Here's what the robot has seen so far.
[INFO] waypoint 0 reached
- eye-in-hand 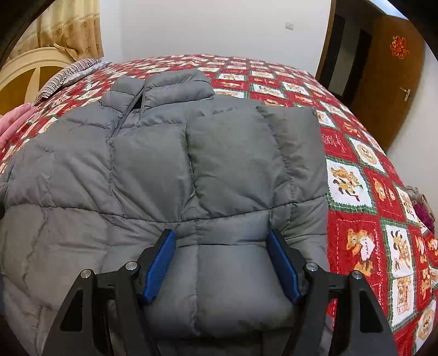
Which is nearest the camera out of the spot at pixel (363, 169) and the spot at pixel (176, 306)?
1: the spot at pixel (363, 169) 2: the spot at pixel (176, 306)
2
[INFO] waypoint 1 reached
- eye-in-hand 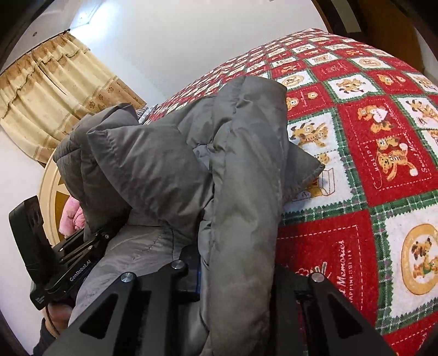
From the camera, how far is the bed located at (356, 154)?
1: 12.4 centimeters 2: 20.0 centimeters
1
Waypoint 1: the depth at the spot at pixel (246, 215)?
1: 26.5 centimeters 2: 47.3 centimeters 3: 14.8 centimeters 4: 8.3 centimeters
4
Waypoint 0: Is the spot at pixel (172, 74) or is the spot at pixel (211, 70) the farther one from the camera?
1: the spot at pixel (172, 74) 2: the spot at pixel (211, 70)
2
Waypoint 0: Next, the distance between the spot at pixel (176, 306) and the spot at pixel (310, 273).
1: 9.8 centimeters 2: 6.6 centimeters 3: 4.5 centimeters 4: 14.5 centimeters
2
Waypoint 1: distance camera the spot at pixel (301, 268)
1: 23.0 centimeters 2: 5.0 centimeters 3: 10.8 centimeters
3
